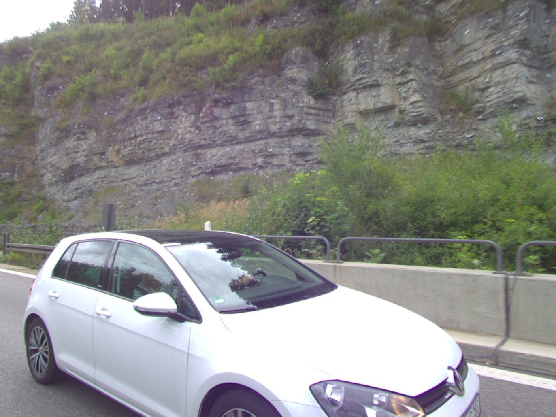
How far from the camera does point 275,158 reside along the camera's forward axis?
28312mm

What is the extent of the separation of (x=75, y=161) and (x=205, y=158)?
1255cm

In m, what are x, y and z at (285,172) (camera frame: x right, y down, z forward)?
(0.45, -2.42, 28.01)

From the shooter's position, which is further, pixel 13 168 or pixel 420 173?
pixel 13 168

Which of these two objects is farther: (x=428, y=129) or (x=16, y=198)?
(x=16, y=198)

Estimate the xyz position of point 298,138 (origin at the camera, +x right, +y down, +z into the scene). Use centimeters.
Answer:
(136, -474, 2866)

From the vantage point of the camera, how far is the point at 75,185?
108 ft

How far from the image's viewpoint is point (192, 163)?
29.1 m

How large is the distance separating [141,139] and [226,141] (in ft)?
23.5

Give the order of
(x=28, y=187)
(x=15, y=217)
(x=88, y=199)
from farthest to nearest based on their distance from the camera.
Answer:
(x=28, y=187) → (x=15, y=217) → (x=88, y=199)

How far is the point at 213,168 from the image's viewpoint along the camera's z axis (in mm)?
28317

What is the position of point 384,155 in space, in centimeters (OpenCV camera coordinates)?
(315, -153, 1239)

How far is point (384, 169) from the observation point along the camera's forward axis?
483 inches

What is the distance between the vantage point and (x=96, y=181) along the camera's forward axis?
32.1 meters

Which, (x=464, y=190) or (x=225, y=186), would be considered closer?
(x=464, y=190)

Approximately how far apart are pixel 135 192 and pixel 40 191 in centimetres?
1290

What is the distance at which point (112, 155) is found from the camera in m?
32.5

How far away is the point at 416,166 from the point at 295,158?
16271mm

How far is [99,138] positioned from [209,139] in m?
10.5

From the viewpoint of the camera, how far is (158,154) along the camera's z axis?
102 feet

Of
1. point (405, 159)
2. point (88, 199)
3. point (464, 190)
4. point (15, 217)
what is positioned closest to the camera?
point (464, 190)

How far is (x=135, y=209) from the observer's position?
93.7 feet

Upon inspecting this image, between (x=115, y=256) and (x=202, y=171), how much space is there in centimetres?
2434
